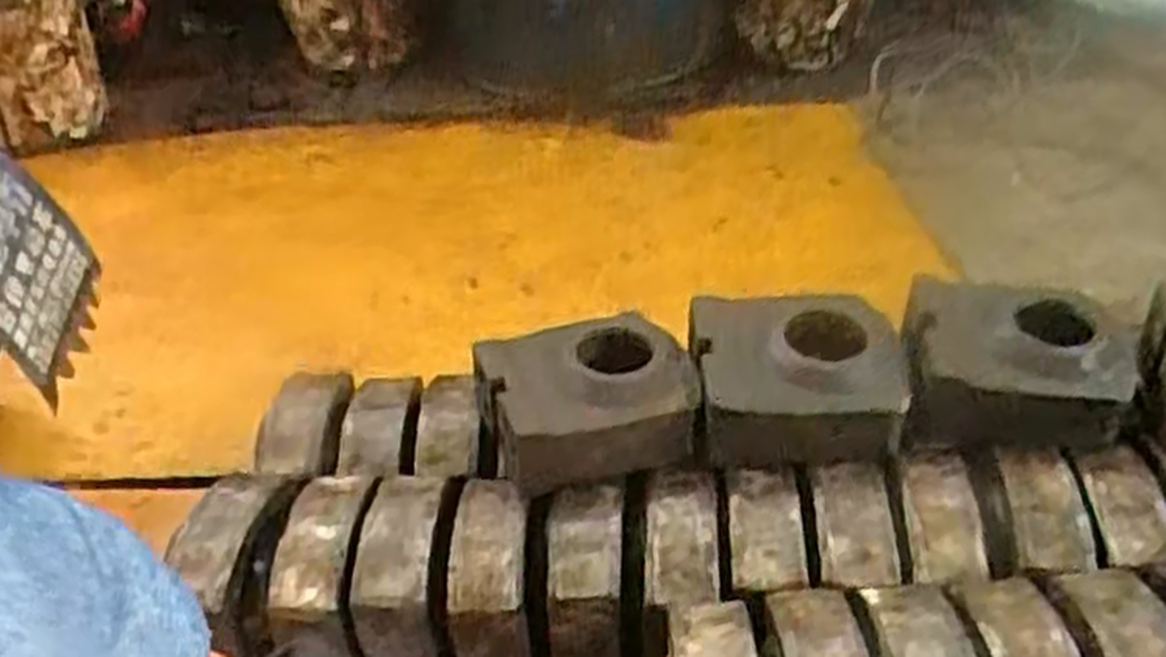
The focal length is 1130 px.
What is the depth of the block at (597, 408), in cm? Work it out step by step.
Opposite edges: (484, 419), (698, 376)
Real span ≈ 19.5 cm
Span in pixels = √((698 − 484)² + (419 − 376)²) = 218 px
Distance from the camera = focal length × real span / span in pixels = 1130 × 19.5 / 218 = 101.1 cm
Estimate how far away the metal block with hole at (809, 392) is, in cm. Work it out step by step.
Opposite edges: (702, 380), (908, 380)
Real span ≈ 19.0 cm
Span in pixels = 908 − 702 = 206 px
Distance from the camera = focal length × real span / span in pixels = 1130 × 19.0 / 206 = 104.2 cm
